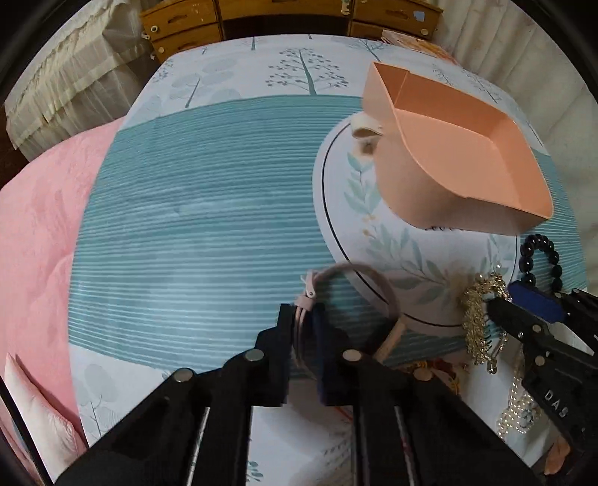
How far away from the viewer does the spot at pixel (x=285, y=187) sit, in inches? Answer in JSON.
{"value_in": 6.0}

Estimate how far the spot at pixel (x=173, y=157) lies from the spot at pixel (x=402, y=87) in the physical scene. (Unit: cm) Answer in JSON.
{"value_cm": 21.0}

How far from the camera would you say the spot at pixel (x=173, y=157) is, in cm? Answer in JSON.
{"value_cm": 16.3}

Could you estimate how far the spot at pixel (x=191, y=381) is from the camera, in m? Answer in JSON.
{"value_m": 0.063}

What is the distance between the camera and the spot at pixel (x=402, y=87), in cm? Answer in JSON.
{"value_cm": 15.0}

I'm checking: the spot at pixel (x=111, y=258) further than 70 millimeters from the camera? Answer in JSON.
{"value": true}

